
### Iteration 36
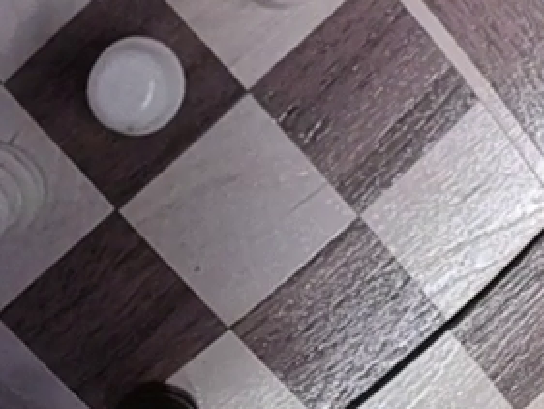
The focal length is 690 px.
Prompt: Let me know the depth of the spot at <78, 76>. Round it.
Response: Close to 11 centimeters.


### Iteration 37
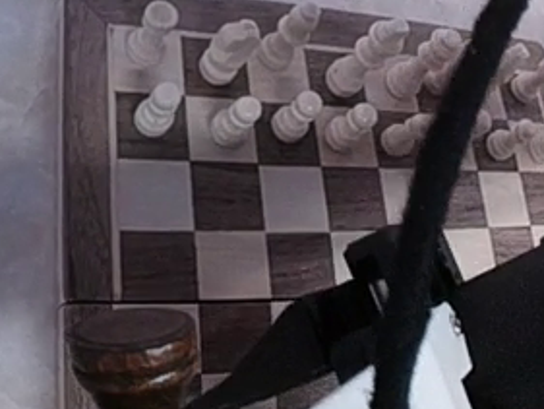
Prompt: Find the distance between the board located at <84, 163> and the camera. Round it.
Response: Looks like 26 centimeters.

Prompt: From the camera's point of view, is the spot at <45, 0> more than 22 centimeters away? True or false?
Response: true

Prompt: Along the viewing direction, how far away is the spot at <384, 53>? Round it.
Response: It's roughly 29 centimeters from the lens.

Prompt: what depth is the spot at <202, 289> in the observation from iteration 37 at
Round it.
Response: It's 27 centimeters away.

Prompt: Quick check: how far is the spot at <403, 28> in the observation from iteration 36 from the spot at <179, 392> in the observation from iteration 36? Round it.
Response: It comes to 8 centimeters.

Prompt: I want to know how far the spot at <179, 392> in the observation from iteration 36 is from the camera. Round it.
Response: Approximately 12 centimeters.

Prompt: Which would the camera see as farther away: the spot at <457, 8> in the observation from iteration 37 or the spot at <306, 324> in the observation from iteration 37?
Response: Farther: the spot at <457, 8> in the observation from iteration 37

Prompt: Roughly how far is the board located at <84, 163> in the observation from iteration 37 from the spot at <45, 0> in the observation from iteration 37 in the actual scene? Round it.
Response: About 10 centimeters, straight-line.

